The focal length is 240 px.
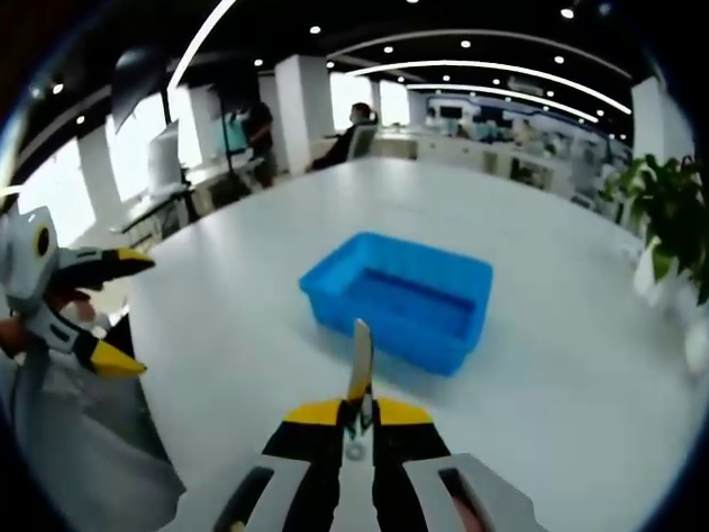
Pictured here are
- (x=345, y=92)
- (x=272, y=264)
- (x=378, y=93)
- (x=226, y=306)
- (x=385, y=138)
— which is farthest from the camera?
(x=378, y=93)

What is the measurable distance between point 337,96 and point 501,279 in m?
5.022

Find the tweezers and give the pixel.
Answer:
(358, 359)

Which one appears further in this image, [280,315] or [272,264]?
[272,264]

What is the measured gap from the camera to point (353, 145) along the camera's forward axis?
1.606 metres

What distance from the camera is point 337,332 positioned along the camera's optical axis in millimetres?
241

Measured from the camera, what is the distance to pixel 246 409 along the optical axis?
0.551 feet

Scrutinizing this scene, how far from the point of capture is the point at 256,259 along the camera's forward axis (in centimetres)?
38.3

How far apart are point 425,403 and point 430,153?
269.9 cm

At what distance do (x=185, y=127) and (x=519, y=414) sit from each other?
4550mm

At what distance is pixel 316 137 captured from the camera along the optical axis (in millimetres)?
3521

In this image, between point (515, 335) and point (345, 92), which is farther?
point (345, 92)

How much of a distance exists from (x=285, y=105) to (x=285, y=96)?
0.163 meters

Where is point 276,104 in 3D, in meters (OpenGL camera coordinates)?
(-1.412, 2.987, -3.464)

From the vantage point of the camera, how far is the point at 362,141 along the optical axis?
1.672m

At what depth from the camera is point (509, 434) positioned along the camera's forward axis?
12.6 centimetres

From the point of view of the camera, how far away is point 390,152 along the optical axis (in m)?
3.309

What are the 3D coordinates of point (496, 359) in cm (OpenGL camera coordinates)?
(13.9, -9.0, -19.1)
